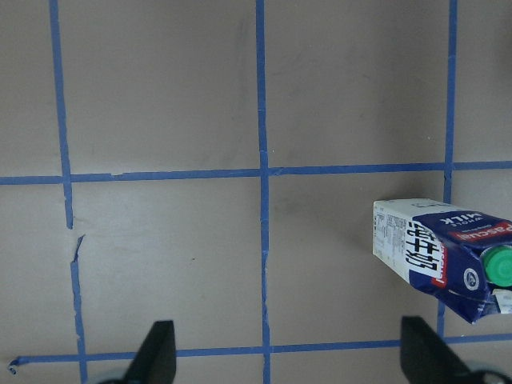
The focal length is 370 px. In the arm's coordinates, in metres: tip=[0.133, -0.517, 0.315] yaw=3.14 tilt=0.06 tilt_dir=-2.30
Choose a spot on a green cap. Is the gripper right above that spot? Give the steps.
Green cap: pixel (497, 256)
Spot straight below the gripper: (258, 220)
Gap right in the image ≈ 0.184 m
Gap up in the image ≈ -0.007 m
Image right, in the arm's axes = (cos(yaw), sin(yaw)) = (cos(3.14), sin(3.14)) = (-1.000, 0.002)
Image up, in the arm's axes = (-sin(yaw), cos(yaw)) = (-0.002, -1.000)
Move = gap right × image right + gap up × image up = 0.184 × (-1.000, 0.002) + (-0.007) × (-0.002, -1.000) = (-0.184, 0.007) m
New position = tip + move = (0.133, -0.517) + (-0.184, 0.007) = (-0.051, -0.510) m
Distance to move = √((-0.184)² + 0.007²) = 0.184 m
Lined up (within 0.02 m)? 0.184 ≥ 0.02, so no
